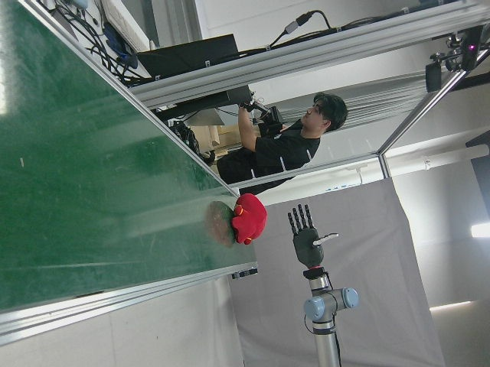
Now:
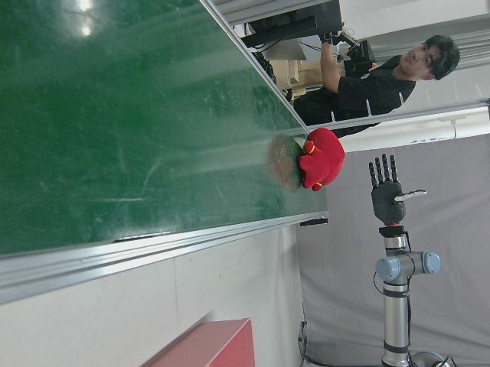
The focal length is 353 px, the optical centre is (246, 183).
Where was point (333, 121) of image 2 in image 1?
[254, 178]
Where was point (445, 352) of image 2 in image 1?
out of view
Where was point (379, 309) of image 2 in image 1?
[313, 350]
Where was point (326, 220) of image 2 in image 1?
[256, 270]
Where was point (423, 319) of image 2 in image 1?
[353, 354]
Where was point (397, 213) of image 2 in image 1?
[317, 256]
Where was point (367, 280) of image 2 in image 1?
[300, 324]
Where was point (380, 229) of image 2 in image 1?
[304, 273]
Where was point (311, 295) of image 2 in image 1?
[250, 348]
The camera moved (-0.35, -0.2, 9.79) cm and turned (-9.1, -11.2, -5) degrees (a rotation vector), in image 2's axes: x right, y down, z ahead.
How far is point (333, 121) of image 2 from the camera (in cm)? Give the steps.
In image 1: (254, 178)
Lens distortion: small
Corrected for the turn = (254, 178) rotated by (9.1, 11.2, 5) degrees = (328, 124)
Disparity in x = 328 - 333 = -5 px, too small to triangulate
Depth by eye: about 183.4 cm
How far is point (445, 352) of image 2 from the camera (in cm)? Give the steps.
In image 1: out of view, so can't triangulate
Depth by eye: about 155.8 cm
